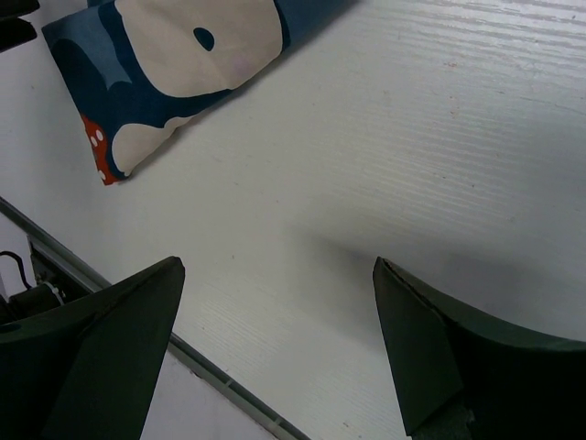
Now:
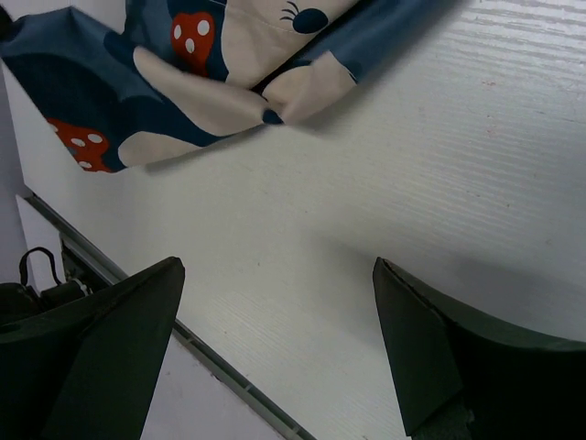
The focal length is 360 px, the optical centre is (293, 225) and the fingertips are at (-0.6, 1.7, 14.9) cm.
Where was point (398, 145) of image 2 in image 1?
[365, 129]
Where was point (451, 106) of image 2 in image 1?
[415, 89]
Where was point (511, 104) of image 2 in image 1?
[472, 85]
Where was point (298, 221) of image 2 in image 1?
[270, 211]
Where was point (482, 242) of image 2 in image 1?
[451, 224]
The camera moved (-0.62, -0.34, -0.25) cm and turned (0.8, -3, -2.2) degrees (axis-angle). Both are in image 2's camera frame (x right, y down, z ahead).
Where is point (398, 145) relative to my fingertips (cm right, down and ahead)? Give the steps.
Same point in image 1: (365, 129)
Lens distortion: small
Without the rotation = (365, 129) rotated by (-0.8, 3, 2.2) degrees = (388, 136)
Parallax in x = 388 − 398 = -10 px
Pixels from centre = 388 − 293 = 95 px
Depth = (focal length × move right − pixels from centre × move ahead) / parallax = (360 × (-0.62) − 95 × (-0.25)) / (-10) = (-223.2 − (-23.75)) / (-10) = -199.45 / (-10) = 19.9 cm
Right of the camera = (x − centre x) × depth / focal length = (398 − 293) × 19.9 / 360 = 5.8 cm
Down from the camera = (y − centre y) × depth / focal length = (145 − 225) × 19.9 / 360 = -4.4 cm
From the fingertips = (right, down, depth) − fingertips = (5.8, -4.4, 19.9) − (-0.6, 1.7, 14.9) = (6.4, -6.1, 5.0) cm
Between the fingers? no
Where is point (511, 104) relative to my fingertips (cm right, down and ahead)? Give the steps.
Same point in image 1: (472, 85)
Lens distortion: small
Without the rotation = (472, 85) rotated by (-0.8, 3, 2.2) degrees = (500, 94)
Parallax in x = 500 − 511 = -11 px
Pixels from centre = 500 − 293 = 207 px
Depth = (focal length × move right − pixels from centre × move ahead) / parallax = (360 × (-0.62) − 207 × (-0.25)) / (-11) = (-223.2 − (-51.75)) / (-11) = -171.45 / (-11) = 15.6 cm
Right of the camera = (x − centre x) × depth / focal length = (511 − 293) × 15.6 / 360 = 9.4 cm
Down from the camera = (y − centre y) × depth / focal length = (104 − 225) × 15.6 / 360 = -5.2 cm
From the fingertips = (right, down, depth) − fingertips = (9.4, -5.2, 15.6) − (-0.6, 1.7, 14.9) = (10.0, -6.9, 0.7) cm
Between the fingers? no
